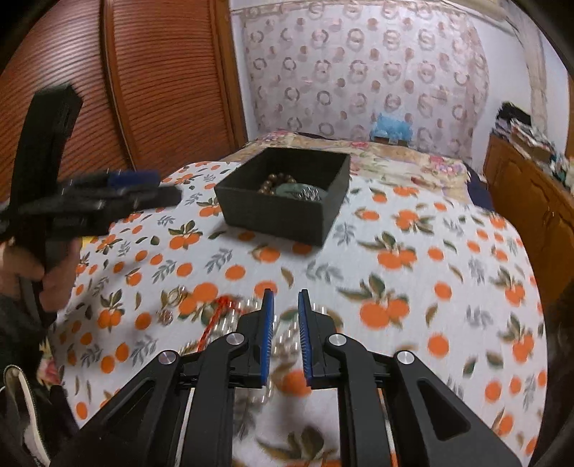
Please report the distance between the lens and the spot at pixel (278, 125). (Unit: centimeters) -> 209.1
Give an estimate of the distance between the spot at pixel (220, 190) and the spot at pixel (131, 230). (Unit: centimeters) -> 19.6
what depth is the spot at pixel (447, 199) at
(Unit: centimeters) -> 26.8
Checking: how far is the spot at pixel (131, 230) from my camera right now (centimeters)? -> 30.0
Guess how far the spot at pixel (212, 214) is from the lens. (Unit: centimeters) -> 29.7
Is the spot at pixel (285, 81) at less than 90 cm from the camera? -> no
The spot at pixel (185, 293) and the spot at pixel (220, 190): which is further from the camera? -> spot at pixel (220, 190)
